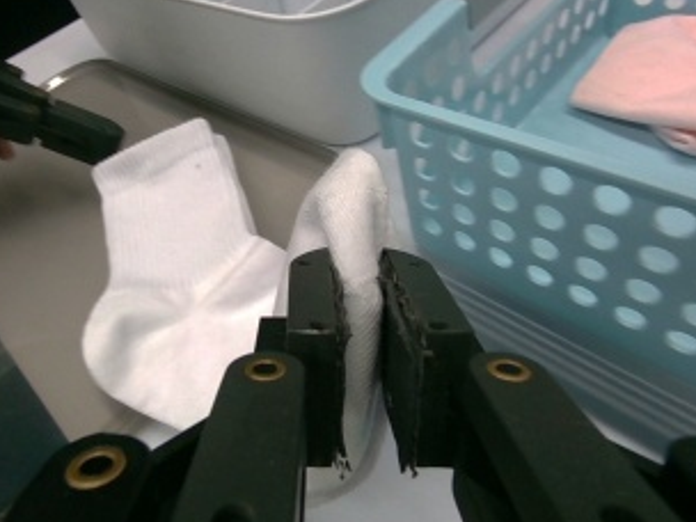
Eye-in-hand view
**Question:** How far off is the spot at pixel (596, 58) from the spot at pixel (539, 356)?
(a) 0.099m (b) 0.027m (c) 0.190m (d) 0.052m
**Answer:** c

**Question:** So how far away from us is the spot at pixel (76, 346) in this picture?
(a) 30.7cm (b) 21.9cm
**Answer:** b

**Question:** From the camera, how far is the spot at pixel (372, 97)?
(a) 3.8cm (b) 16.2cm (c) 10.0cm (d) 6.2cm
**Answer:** b

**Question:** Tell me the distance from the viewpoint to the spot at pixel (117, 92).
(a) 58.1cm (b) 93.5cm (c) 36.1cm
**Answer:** c

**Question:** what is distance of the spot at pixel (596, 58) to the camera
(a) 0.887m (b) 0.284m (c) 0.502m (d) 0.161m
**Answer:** b

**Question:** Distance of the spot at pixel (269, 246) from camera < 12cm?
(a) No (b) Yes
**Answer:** a

